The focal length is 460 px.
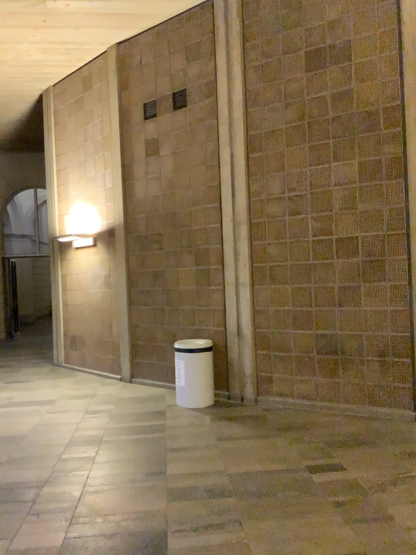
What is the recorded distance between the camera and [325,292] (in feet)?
16.2

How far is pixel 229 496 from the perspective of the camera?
3094mm

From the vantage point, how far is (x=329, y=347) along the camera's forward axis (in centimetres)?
493

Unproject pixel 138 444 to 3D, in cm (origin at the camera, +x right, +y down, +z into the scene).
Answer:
(-60, 153, 408)

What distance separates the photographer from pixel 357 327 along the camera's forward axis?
15.7 feet

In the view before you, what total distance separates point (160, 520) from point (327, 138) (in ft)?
12.8

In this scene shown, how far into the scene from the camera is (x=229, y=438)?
13.7 ft

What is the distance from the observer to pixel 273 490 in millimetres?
3158

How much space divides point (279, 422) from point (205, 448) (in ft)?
3.13

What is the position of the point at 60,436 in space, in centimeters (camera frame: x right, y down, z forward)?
(-138, 155, 436)

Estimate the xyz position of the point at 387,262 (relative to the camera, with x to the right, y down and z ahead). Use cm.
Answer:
(180, -9, 460)

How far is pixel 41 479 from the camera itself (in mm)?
3430

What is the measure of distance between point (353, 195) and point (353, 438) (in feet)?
7.75

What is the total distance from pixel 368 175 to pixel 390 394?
2210 millimetres

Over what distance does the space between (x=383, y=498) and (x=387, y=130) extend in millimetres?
3344

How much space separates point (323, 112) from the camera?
4.95m

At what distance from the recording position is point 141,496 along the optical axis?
314 cm
